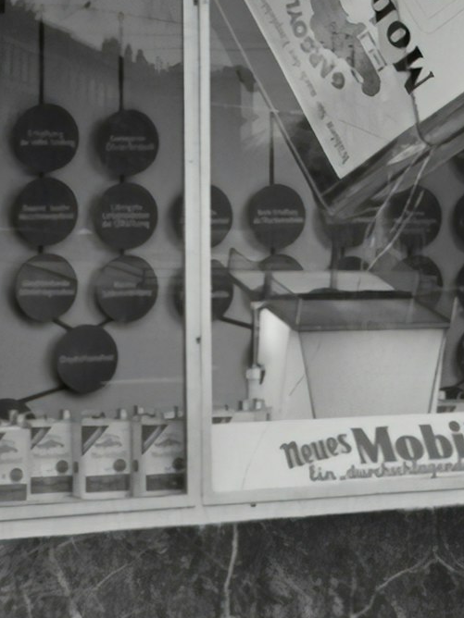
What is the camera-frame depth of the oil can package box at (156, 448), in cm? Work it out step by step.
Edge pixels: (159, 413), (159, 496)
Real size across the line of sight ≈ 26.2 cm
Size in the image = 496 - 413 = 83 px
Focal length ≈ 1590 px
Depth = focal length * real size / size in the image = 1590 * 26.2 / 83 = 501.9 cm
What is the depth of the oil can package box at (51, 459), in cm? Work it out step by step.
Edge pixels: (52, 418), (52, 495)
Real size across the line of sight ≈ 23.7 cm
Size in the image = 495 - 418 = 77 px
Depth = focal length * real size / size in the image = 1590 * 23.7 / 77 = 489.4 cm
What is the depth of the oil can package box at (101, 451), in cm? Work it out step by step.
Edge pixels: (105, 417), (105, 496)
Real size across the line of sight ≈ 24.7 cm
Size in the image = 496 - 417 = 79 px
Depth = focal length * real size / size in the image = 1590 * 24.7 / 79 = 497.1 cm
